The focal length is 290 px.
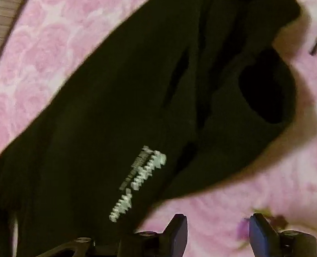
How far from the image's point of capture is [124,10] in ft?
1.38

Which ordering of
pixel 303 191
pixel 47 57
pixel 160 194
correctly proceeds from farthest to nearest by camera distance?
1. pixel 47 57
2. pixel 160 194
3. pixel 303 191

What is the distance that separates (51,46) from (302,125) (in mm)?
447

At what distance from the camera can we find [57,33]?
503mm

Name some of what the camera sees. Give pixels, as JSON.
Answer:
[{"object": "black garment", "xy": [152, 98]}]

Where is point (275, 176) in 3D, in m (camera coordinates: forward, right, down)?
(0.251, 0.105, 0.044)

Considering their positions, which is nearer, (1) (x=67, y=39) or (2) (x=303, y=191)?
(2) (x=303, y=191)

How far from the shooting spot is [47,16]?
0.53m

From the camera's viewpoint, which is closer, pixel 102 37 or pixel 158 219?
pixel 158 219

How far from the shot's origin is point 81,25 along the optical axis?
0.47m

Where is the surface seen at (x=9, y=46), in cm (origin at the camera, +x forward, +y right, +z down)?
(60.6, -35.3, -19.1)

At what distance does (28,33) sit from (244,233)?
1.845 feet

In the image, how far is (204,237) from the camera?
11.03 inches

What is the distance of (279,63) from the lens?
0.26 meters

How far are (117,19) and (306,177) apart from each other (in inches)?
13.43

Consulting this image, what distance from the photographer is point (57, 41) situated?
1.635 feet

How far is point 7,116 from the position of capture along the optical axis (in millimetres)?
560

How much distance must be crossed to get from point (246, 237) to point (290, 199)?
0.180 ft
